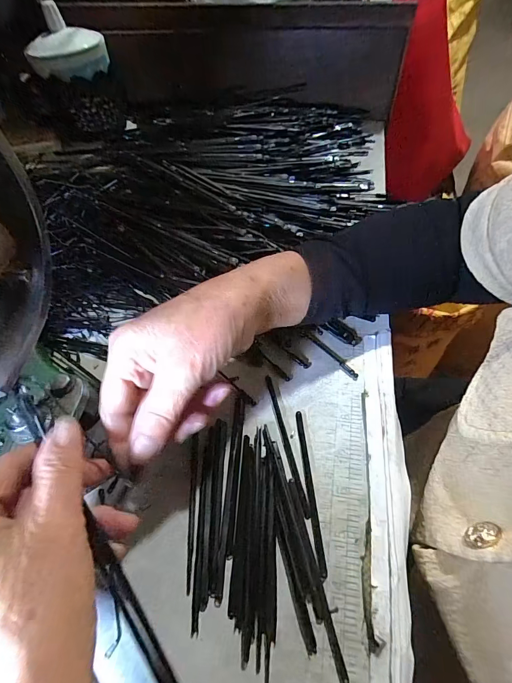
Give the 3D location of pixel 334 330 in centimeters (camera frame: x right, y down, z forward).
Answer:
(6.4, -0.9, 29.4)

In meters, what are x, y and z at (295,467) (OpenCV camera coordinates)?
(0.026, 0.084, 0.238)

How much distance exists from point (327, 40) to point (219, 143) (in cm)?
19.3

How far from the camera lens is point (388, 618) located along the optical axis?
7.40 inches

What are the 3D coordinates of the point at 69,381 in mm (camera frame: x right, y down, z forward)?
(-125, 27, 240)

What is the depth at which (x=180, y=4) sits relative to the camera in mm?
454

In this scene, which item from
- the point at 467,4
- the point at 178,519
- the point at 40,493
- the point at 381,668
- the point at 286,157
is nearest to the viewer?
the point at 40,493

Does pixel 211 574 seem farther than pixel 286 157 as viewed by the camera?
No

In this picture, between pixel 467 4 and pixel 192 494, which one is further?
pixel 467 4

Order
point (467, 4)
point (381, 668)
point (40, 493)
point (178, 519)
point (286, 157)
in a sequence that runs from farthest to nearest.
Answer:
point (467, 4), point (286, 157), point (178, 519), point (381, 668), point (40, 493)

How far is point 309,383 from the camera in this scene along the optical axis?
0.897 feet

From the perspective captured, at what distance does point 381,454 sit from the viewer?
0.777ft

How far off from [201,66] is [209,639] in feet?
1.97

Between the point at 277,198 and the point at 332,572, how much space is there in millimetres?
323

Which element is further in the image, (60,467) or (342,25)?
(342,25)

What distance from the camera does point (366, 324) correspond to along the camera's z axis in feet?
0.99

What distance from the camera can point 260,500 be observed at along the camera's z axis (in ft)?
0.75

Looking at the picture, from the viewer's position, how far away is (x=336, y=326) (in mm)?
298

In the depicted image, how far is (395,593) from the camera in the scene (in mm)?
195

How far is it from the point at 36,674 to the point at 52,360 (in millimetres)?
230

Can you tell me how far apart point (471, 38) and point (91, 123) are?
149.9cm

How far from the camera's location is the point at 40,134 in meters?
0.47

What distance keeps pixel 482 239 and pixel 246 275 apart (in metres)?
0.17
